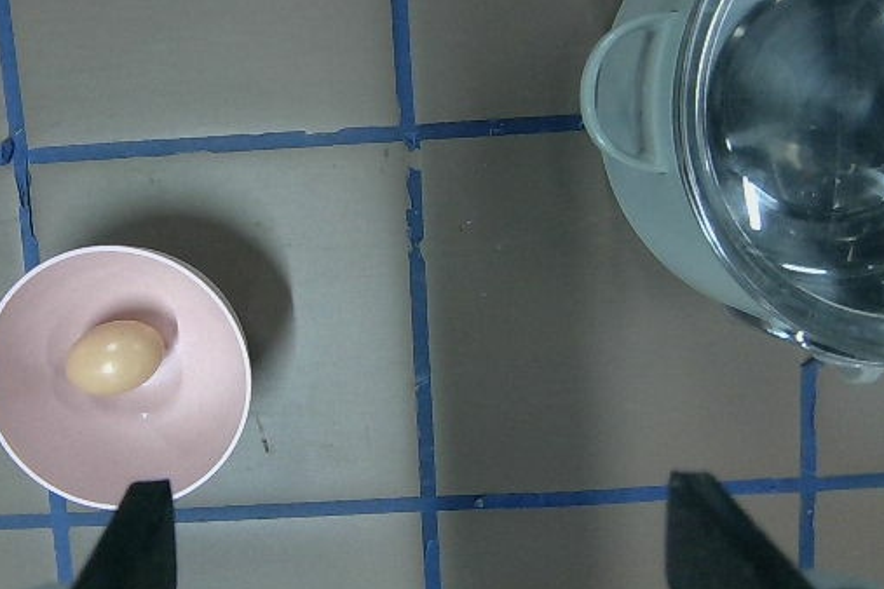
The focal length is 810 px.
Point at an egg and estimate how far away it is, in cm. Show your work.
Pixel: (115, 356)
Edge pixels: (74, 385), (158, 329)
Apparent size = sqrt((158 - 74)^2 + (385 - 329)^2) = 101 px
Real size ≈ 5.7 cm
Distance = focal length * real size / apparent size = 810 * 5.7 / 101 = 45.7 cm
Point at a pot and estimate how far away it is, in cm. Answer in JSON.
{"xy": [651, 187], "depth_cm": 39.8}
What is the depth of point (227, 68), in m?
0.49
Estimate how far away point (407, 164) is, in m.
0.49
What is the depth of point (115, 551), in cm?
12.1
